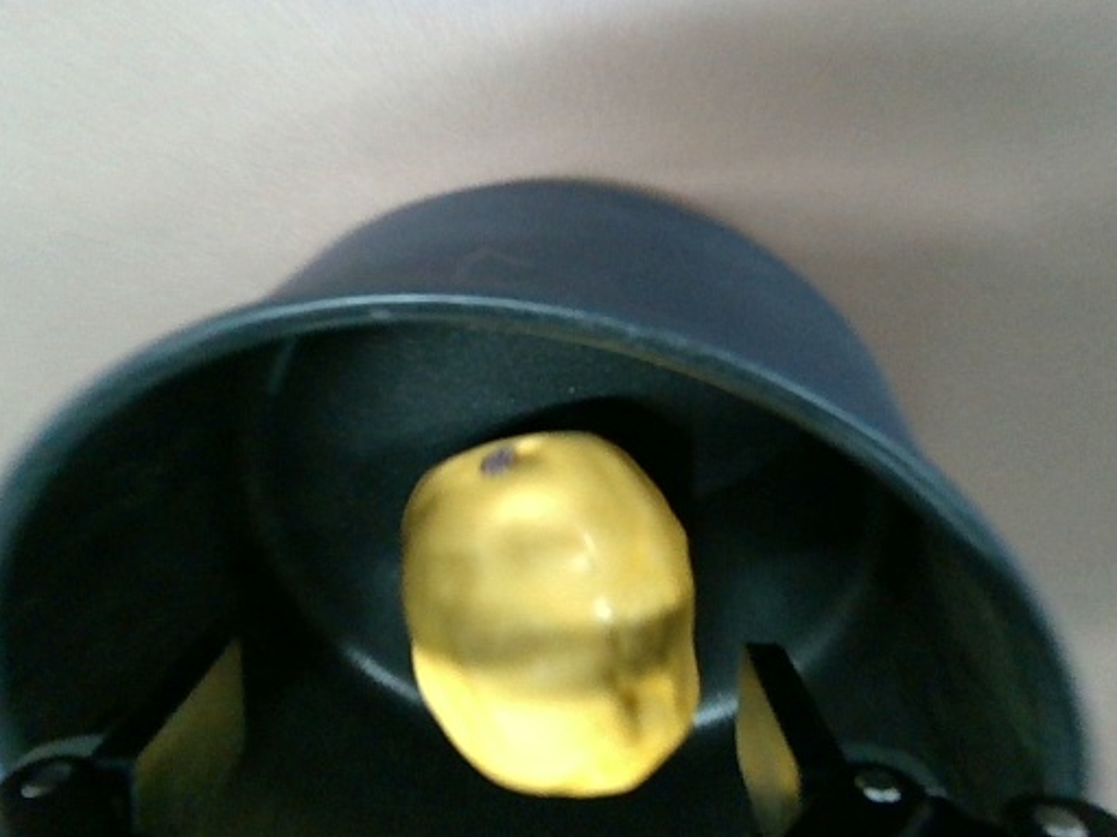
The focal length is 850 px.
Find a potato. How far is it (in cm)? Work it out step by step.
Location: (549, 615)
Edges: (540, 434), (558, 796)
Span in pixels = √((558 − 540)² + (796 − 434)²) = 362 px
Physical span ≈ 7.0 cm
Distance from the camera = focal length × physical span / span in pixels = 850 × 7.0 / 362 = 16.4 cm
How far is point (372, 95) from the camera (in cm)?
16.7
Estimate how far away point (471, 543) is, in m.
0.156
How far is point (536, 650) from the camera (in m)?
0.154
